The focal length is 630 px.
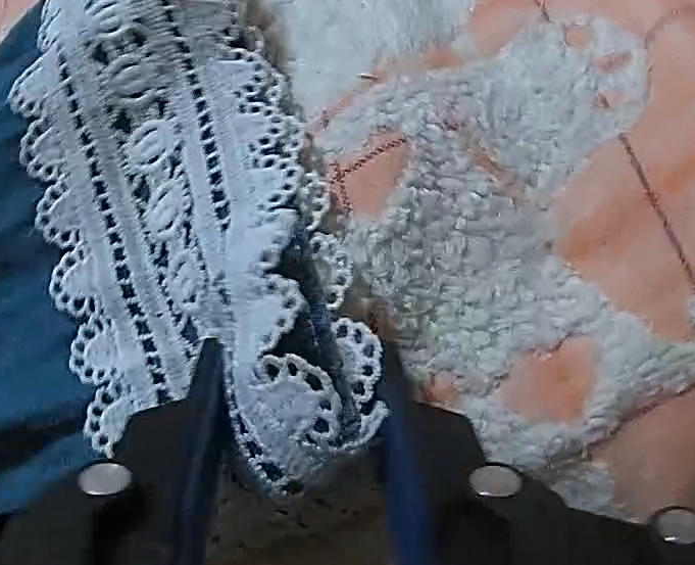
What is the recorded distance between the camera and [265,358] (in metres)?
0.111

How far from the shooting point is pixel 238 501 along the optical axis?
0.383 ft

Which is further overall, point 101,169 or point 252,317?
point 101,169

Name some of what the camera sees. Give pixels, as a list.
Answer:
- pale blue lace hem [162,169]

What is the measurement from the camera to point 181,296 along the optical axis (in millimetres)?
135

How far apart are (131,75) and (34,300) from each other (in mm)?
67

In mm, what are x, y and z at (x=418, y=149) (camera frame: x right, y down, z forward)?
(17, -31, 147)

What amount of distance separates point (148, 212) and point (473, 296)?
78 mm

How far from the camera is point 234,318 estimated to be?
0.124 metres

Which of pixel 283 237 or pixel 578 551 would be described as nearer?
pixel 578 551

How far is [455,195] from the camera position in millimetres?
141

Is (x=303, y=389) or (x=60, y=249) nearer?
(x=303, y=389)

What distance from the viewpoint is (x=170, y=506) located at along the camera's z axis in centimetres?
7.6

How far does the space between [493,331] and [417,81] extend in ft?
0.228

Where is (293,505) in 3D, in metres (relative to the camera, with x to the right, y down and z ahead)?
(-0.010, 0.043, 0.116)

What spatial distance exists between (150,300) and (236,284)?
0.081ft

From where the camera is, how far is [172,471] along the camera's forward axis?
82 millimetres

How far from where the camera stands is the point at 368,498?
12.0 centimetres
